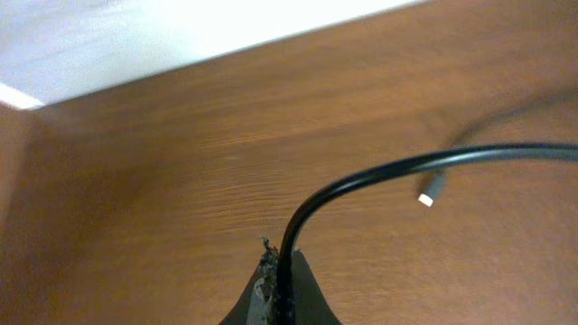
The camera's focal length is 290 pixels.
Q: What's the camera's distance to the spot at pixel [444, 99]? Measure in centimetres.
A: Looking through the camera, the spot at pixel [444, 99] is about 31.6 cm away.
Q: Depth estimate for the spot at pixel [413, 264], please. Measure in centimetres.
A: The range from the camera to the spot at pixel [413, 264] is 27.4 cm.
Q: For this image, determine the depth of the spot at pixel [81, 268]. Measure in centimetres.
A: The spot at pixel [81, 268] has a depth from the camera of 38.2 cm.
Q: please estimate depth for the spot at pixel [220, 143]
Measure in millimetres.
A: In camera coordinates, the spot at pixel [220, 143] has a depth of 383 mm.
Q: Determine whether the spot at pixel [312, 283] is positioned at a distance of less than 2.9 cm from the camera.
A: nope
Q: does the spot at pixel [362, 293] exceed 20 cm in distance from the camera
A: yep
